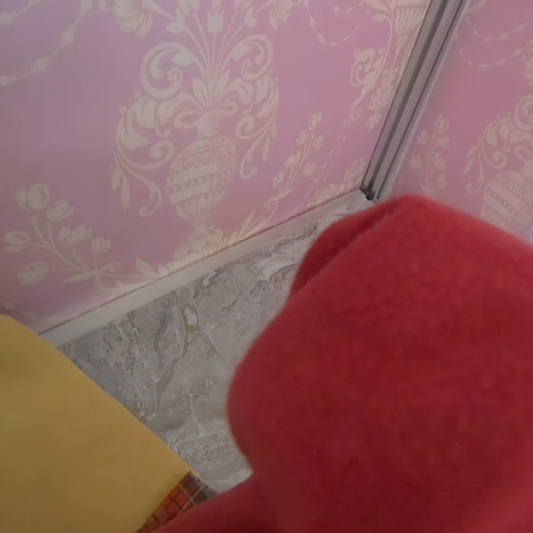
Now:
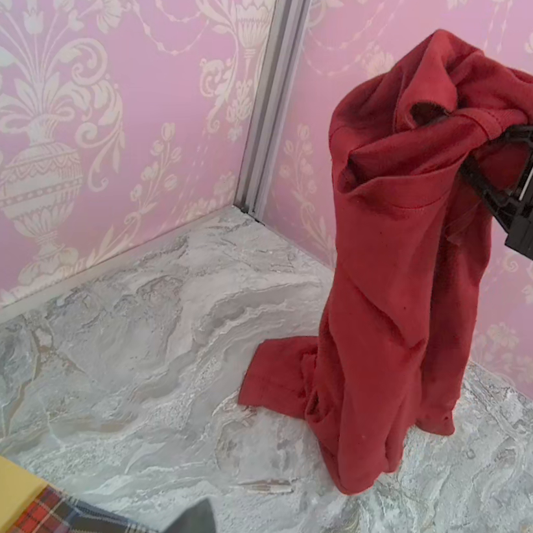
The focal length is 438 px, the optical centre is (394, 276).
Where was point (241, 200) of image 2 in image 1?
[368, 185]
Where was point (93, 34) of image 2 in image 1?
[264, 29]
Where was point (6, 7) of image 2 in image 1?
[194, 9]
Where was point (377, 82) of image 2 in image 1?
moved
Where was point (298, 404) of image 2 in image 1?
hidden
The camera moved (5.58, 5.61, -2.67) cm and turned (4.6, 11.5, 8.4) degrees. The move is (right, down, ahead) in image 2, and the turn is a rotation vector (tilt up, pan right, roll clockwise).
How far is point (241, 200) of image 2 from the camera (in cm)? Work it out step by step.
Same point in image 1: (368, 185)
Lens distortion: small, but non-square pixels can throw off triangulation
Depth ≈ 75.4 cm
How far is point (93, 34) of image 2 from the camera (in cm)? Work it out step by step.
Same point in image 1: (264, 29)
Lens distortion: small, but non-square pixels can throw off triangulation
Depth ≈ 40.1 cm
